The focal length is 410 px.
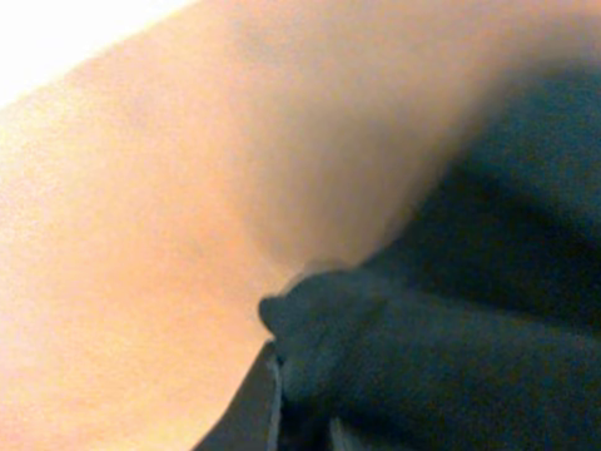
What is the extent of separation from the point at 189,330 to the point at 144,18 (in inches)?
8.82

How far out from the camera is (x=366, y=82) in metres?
0.23

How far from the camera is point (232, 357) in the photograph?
0.680 feet

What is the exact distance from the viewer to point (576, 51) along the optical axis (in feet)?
0.66

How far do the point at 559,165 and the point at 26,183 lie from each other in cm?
32.1

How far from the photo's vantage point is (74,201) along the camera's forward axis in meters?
0.26

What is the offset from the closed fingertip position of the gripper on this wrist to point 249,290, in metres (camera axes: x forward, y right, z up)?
(0.119, -0.027, 0.001)

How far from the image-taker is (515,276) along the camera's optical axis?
0.18 metres

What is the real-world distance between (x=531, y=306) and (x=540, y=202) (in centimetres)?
4.7

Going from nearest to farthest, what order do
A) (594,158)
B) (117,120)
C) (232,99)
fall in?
(594,158) < (232,99) < (117,120)

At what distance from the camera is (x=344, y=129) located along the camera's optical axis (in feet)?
0.73

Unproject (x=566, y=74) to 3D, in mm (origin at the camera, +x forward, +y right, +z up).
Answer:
(196, 130, 74)

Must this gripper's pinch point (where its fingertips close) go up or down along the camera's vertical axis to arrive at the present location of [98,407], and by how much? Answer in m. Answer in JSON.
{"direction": "down", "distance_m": 0.065}

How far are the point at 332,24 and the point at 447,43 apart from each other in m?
0.07

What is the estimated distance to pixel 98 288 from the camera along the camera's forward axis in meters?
0.24

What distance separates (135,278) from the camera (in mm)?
235

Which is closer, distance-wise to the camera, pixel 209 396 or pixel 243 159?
pixel 209 396

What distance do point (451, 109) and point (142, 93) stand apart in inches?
7.75

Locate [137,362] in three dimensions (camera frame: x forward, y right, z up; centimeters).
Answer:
(22.1, -8.9, -7.5)

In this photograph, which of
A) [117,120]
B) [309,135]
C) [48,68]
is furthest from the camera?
[48,68]

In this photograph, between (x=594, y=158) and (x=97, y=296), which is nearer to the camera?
(x=594, y=158)

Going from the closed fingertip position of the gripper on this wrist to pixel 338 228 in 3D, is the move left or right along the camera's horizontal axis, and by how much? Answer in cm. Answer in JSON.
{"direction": "right", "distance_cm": 2.0}

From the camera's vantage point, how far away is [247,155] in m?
0.24

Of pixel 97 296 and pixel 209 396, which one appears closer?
pixel 209 396

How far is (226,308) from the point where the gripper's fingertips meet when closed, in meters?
0.13

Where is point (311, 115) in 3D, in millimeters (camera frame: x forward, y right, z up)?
(232, 6, 63)

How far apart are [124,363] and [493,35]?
10.54 inches
